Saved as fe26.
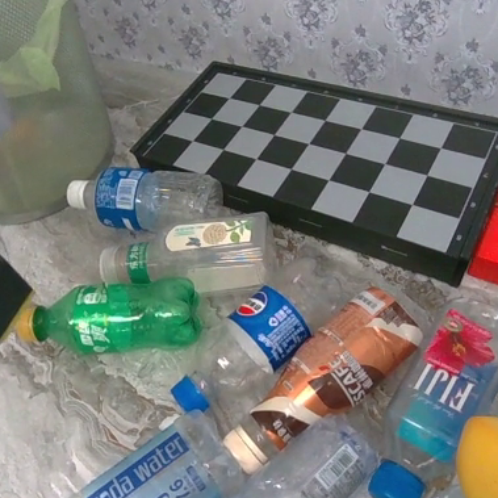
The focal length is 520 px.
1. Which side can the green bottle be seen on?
Left.
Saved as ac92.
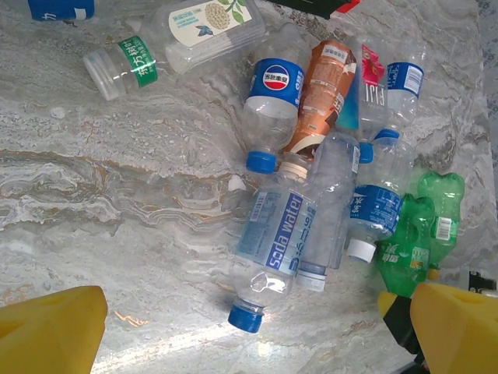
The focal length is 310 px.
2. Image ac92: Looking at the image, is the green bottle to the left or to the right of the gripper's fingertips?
Right.
